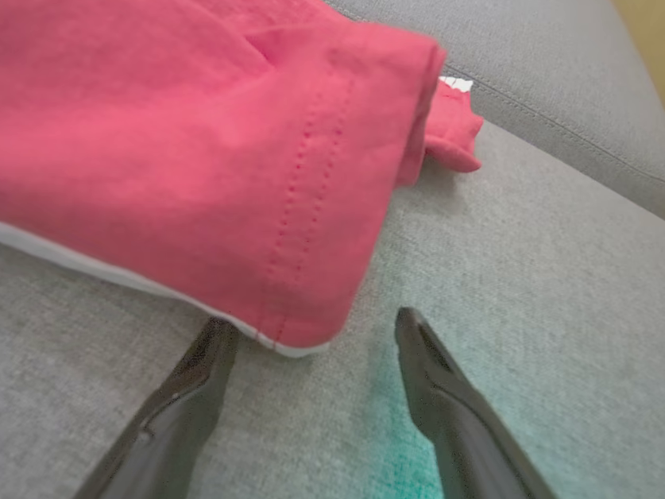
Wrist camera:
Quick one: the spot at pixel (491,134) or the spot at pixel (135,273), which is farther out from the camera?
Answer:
the spot at pixel (491,134)
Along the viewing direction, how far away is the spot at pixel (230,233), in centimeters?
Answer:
about 8.6 cm
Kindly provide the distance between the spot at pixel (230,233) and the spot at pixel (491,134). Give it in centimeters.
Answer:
about 19.4 cm
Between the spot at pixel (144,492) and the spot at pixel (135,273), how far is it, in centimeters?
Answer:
about 5.1 cm
